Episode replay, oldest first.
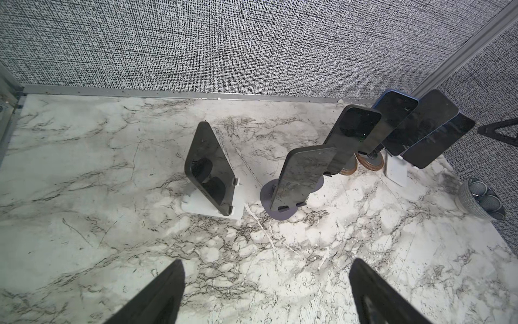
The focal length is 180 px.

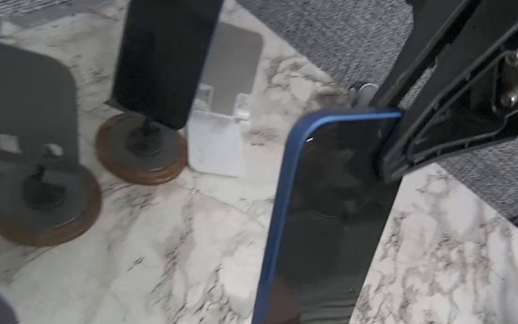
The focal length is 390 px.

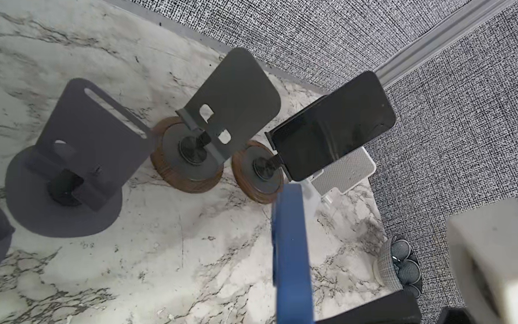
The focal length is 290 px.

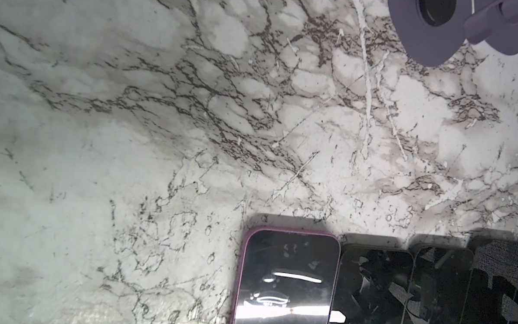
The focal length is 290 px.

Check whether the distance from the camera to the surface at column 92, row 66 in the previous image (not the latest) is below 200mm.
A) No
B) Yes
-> A
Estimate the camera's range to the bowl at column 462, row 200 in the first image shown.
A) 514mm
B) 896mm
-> A
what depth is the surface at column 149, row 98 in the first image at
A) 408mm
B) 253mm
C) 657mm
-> A
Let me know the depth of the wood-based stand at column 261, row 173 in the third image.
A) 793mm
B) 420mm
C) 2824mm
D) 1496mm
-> B
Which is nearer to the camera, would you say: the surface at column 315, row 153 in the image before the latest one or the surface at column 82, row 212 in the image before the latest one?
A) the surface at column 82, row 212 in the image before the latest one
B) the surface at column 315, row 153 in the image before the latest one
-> A
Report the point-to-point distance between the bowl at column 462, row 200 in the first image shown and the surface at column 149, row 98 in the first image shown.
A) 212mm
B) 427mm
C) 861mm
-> C
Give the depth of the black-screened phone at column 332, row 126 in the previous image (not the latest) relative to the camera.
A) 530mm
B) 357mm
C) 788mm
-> B
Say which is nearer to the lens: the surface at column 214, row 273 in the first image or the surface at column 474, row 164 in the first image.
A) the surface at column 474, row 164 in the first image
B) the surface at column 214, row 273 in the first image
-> B
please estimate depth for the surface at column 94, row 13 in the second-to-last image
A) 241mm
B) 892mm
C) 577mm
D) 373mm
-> D
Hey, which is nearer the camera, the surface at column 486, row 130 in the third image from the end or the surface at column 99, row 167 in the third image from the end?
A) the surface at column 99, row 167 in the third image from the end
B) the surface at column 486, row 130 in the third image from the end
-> B
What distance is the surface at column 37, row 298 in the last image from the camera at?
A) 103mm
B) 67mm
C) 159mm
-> C
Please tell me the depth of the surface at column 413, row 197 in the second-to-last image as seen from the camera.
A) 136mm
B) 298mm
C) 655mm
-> C
